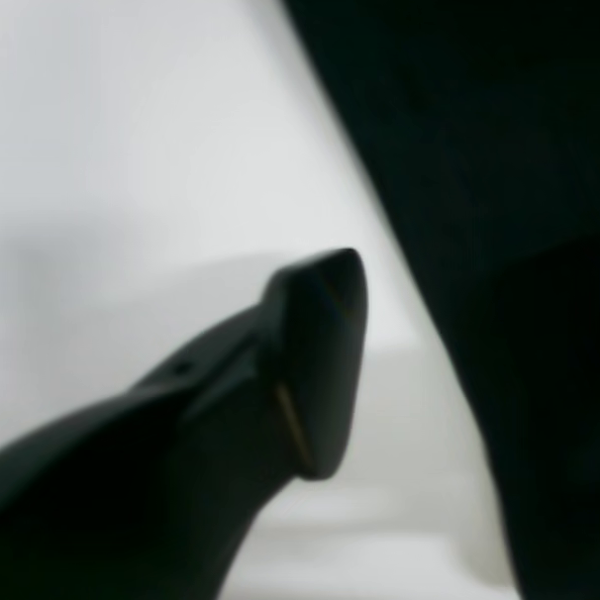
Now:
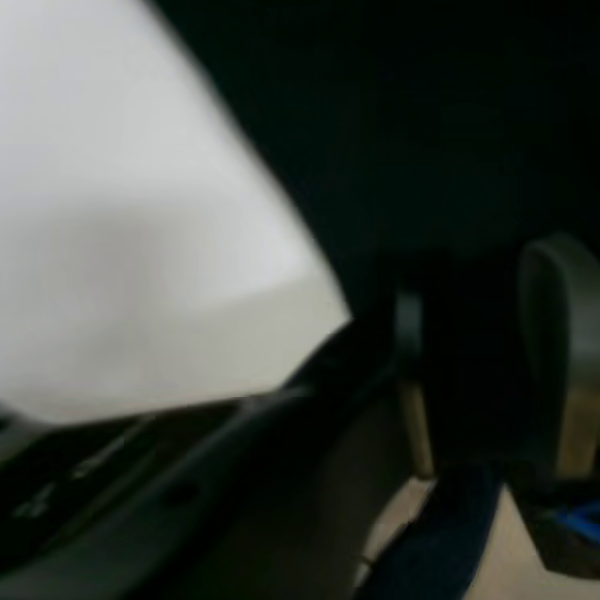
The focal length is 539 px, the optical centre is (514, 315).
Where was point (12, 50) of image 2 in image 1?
[284, 544]
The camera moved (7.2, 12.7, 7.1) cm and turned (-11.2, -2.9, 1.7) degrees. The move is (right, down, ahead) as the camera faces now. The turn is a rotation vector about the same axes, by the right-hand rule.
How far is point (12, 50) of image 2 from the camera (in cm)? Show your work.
In image 1: (284, 544)
Lens distortion: too large to triangulate
Depth ≈ 15.6 cm
